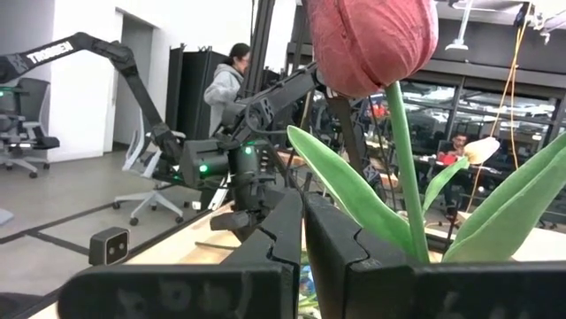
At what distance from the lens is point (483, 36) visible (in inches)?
152.51

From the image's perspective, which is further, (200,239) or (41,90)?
(41,90)

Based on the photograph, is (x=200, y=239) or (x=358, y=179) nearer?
(x=358, y=179)

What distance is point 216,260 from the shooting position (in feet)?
1.632

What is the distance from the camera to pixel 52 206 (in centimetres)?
246.7

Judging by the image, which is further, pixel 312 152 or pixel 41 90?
pixel 41 90

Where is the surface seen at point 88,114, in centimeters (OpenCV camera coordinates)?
(-246.5, -54.1, 364.6)

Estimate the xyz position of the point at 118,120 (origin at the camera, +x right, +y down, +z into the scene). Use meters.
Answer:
(-2.381, -0.529, 4.186)

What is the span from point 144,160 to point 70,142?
1678 millimetres

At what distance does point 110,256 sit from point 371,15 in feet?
1.546

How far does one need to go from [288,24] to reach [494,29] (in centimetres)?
281.9

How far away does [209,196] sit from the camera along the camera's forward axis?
80.5 cm

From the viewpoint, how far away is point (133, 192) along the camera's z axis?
10.093 ft

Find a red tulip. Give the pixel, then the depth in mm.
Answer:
(371,40), 75 mm

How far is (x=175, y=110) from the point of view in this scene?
145.42 inches

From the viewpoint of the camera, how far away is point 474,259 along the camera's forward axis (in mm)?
82

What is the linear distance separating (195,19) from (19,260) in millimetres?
3419

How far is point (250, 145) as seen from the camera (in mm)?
483
